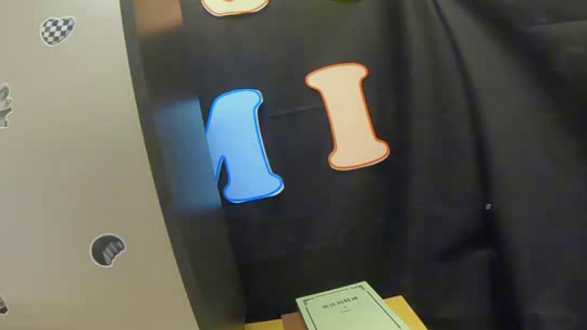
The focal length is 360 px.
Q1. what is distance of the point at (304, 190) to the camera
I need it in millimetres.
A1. 852

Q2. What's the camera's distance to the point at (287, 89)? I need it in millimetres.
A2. 857

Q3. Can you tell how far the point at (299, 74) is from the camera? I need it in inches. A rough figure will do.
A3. 34

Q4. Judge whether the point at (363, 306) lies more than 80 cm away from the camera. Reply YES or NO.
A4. NO

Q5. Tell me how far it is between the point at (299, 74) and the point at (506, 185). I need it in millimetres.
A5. 583

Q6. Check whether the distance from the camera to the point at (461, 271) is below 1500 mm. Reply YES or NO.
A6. YES

